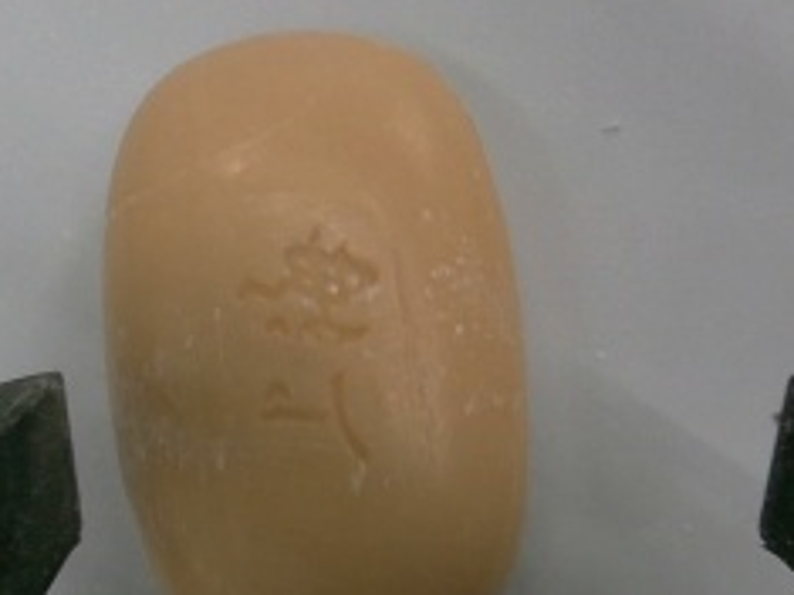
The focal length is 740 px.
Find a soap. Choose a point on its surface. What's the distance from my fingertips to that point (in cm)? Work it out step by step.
Where the fingertips would meet: at (418, 404), depth ≈ 11.2 cm
Soap: at (315, 309), depth ≈ 9.0 cm
Ahead = object depth - fingertip depth = 9.0 - 11.2 = -2.2 cm
Right of the fingertips ≈ -1.4 cm
Down from the fingertips ≈ -1.3 cm
Straight-line distance = √(ahead² + right² + down²) = √((-2.2)² + (-1.4)² + (-1.3)²) = 2.9 cm
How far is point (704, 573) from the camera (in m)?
0.118
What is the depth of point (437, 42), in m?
0.116
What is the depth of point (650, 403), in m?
0.117
